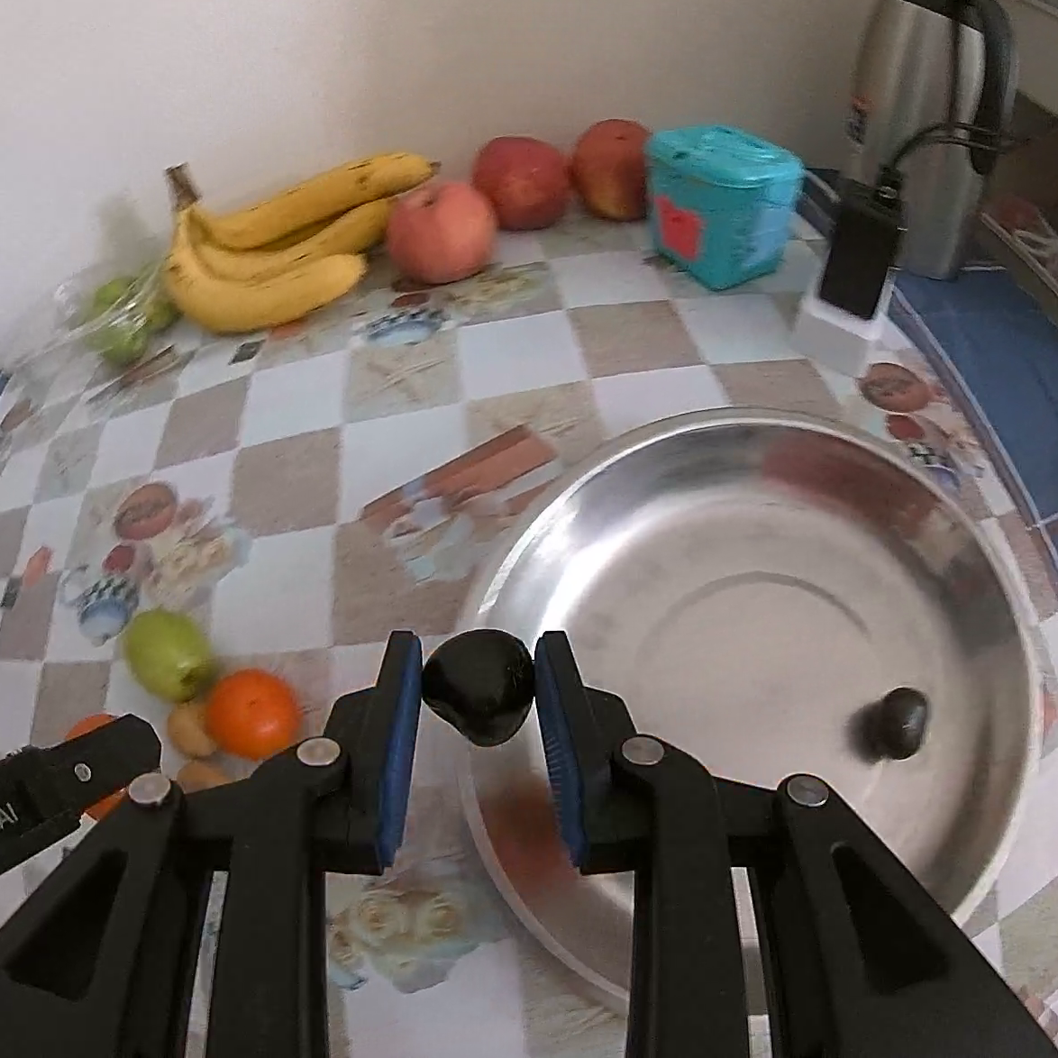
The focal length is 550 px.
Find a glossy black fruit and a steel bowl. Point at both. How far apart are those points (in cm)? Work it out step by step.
Glossy black fruit: pixel (479, 687), depth ≈ 11.7 cm
Steel bowl: pixel (655, 464), depth ≈ 21.3 cm
Difference in the image plane ≈ 9.2 cm
Depth difference = 21.3 - 11.7 = 9.6 cm
Distance = √(difference in the image plane² + depth difference²) = √(9.2² + 9.6²) = 13.3 cm
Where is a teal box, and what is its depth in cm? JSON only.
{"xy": [723, 203], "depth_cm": 24.9}
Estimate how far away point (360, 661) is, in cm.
21.8
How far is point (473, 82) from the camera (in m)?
0.344
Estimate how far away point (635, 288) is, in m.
0.311
